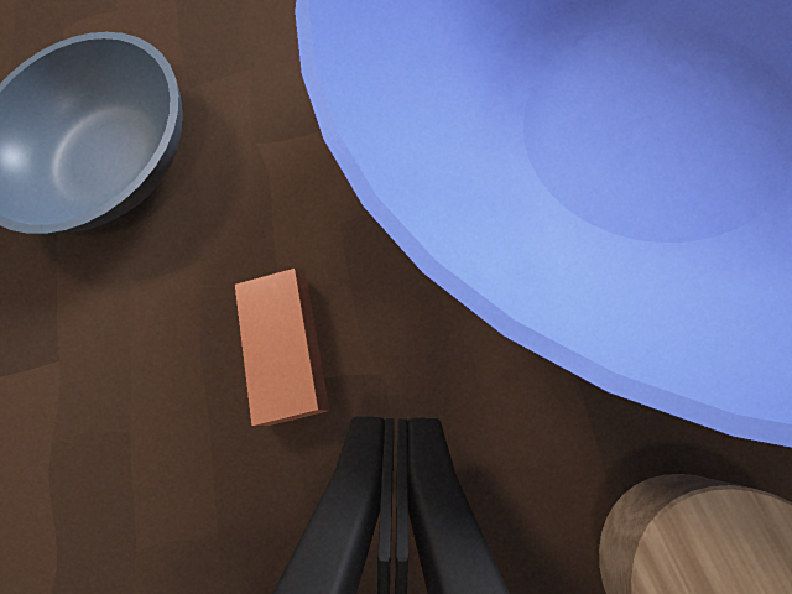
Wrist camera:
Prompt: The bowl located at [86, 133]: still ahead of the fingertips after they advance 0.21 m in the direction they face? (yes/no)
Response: No.

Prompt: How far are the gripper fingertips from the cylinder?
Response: 0.067 m.

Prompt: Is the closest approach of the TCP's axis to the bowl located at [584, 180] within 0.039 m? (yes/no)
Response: No.

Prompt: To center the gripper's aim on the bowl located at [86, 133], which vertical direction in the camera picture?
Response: Up.

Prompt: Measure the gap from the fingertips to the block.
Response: 0.041 m.

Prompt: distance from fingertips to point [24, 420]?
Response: 0.125 m.

